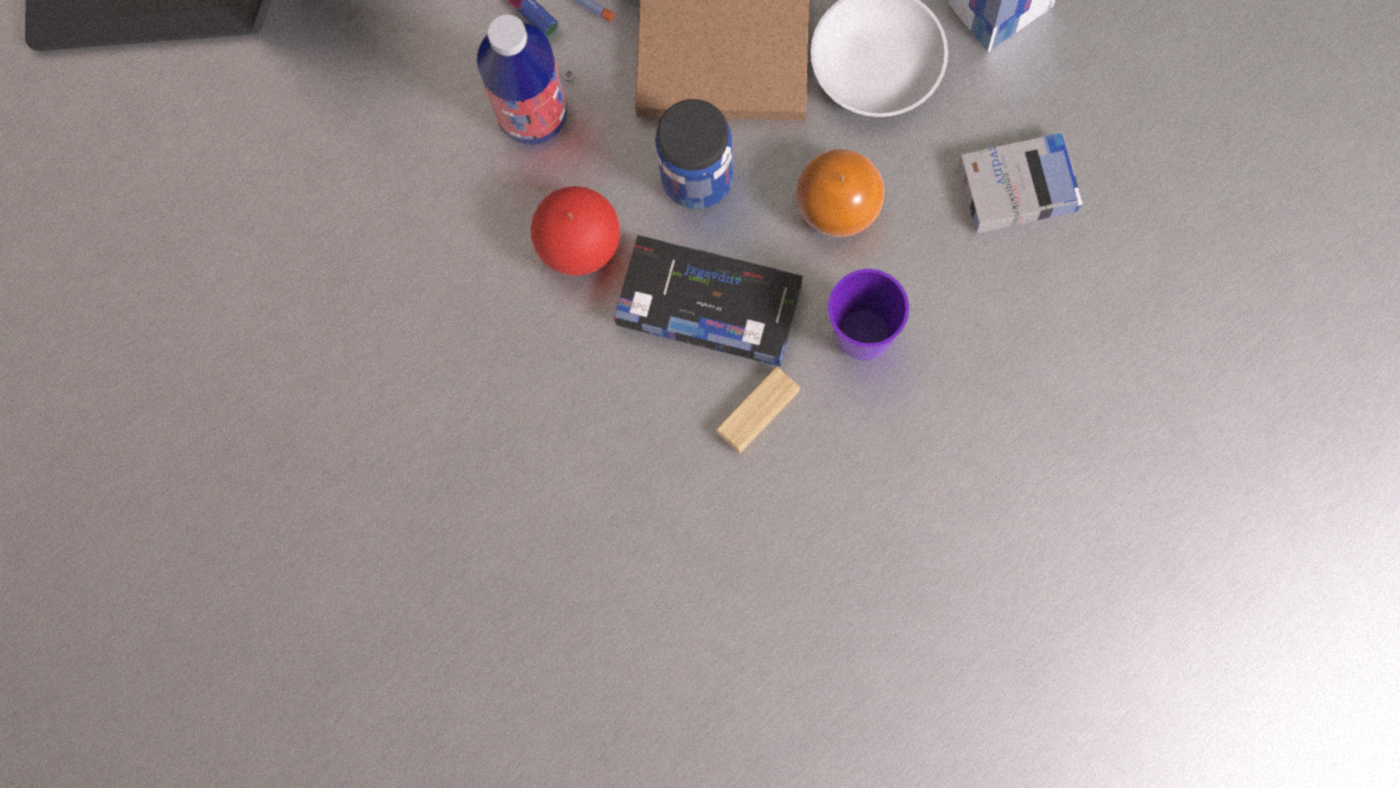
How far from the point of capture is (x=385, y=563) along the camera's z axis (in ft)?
5.68

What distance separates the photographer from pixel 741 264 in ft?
5.74

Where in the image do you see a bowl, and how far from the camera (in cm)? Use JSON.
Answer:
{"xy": [879, 55], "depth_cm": 181.2}

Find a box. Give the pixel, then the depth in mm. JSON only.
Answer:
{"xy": [1019, 182], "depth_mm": 1758}

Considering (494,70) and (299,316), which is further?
(299,316)

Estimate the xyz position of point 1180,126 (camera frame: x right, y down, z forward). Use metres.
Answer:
(0.425, -0.236, 1.793)

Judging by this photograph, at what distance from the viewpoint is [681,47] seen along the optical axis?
180.0 centimetres

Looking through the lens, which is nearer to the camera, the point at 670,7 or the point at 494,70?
the point at 494,70

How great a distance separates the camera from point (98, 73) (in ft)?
6.03

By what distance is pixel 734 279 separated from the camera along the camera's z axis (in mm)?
1746

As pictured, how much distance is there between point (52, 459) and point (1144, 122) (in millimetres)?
1001

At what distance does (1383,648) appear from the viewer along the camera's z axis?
1.69 metres

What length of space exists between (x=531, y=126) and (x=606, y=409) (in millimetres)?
255

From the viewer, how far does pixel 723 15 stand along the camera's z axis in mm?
1805

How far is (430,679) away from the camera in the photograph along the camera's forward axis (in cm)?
170.8

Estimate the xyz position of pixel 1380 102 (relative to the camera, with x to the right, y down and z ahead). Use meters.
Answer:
(0.601, -0.257, 1.791)

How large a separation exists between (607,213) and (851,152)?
21.5 cm

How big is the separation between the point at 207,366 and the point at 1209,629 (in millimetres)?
888
